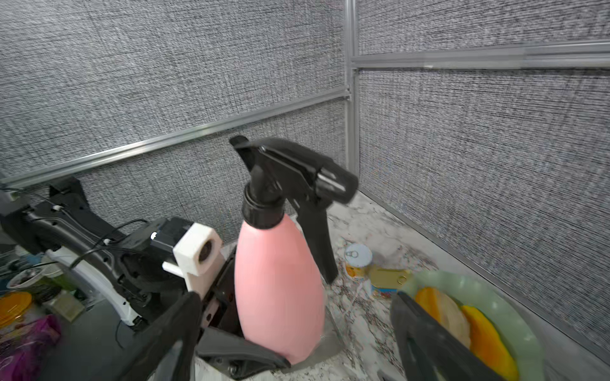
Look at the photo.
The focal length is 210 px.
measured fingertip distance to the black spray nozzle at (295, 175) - 0.060 metres
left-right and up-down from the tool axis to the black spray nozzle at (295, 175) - 0.002 metres left, 0.040 metres up
